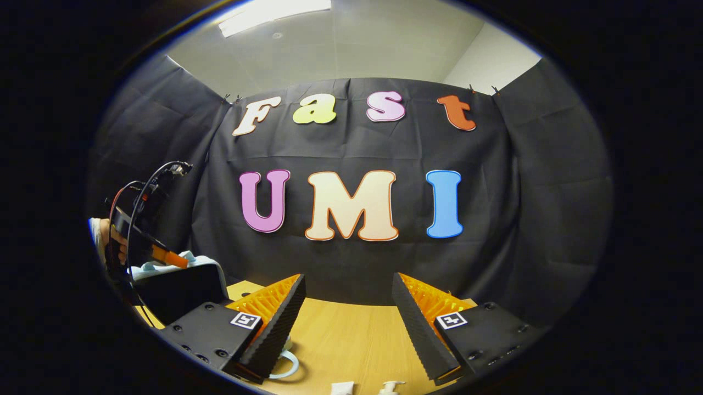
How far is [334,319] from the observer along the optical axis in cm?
54.9

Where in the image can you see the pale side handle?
[296, 364]

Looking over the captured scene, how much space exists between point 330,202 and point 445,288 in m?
0.688

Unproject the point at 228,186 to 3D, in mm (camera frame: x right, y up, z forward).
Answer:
(-695, 102, 820)

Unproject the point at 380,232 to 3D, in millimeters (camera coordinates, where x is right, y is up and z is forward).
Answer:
(115, -141, 695)

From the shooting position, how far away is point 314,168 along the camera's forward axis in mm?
770

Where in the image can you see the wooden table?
(341, 340)

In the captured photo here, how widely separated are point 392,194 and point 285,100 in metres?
0.964

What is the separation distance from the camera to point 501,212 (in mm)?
605

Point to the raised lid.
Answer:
(180, 285)

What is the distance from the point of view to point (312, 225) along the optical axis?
28.68 inches

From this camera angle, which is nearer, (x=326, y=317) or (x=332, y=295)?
(x=326, y=317)

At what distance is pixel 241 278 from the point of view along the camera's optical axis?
749 millimetres

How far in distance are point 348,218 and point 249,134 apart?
0.842 metres

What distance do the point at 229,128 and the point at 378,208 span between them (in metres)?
1.159

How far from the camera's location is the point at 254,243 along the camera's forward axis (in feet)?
2.482

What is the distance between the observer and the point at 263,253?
74.5 cm

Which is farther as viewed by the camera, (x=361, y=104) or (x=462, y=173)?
(x=361, y=104)

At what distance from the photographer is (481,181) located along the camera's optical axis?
0.649 metres
